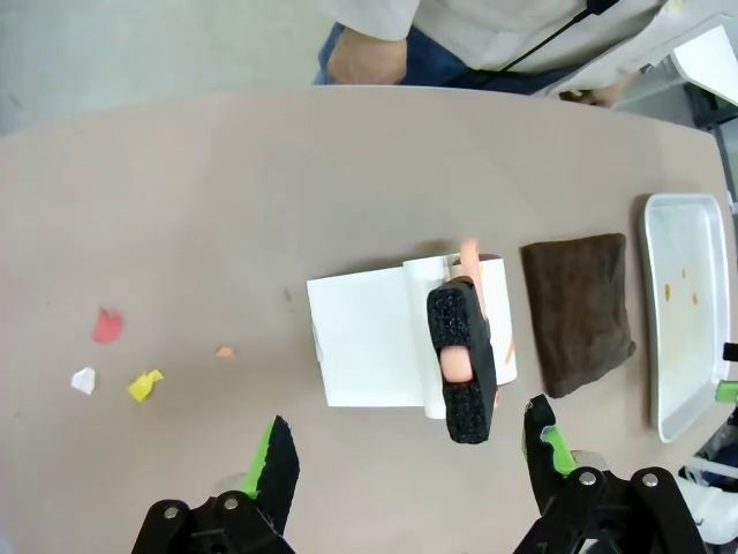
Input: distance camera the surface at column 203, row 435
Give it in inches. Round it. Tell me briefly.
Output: Measured from the camera, the surface at column 203, row 435 is 11 inches away.
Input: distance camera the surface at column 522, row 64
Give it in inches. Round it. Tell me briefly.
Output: Measured from the camera, the surface at column 522, row 64 is 17 inches away.
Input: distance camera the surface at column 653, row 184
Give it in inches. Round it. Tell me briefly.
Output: Measured from the camera, the surface at column 653, row 184 is 20 inches away.
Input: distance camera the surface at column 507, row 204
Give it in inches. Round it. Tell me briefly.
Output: Measured from the camera, the surface at column 507, row 204 is 16 inches away.
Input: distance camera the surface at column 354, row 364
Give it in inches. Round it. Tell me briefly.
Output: Measured from the camera, the surface at column 354, row 364 is 12 inches away.
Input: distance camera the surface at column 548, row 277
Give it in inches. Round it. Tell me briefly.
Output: Measured from the camera, the surface at column 548, row 277 is 16 inches away.
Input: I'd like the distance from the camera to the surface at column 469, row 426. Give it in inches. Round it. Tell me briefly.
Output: The estimated depth of the surface at column 469, row 426 from the camera is 8 inches.
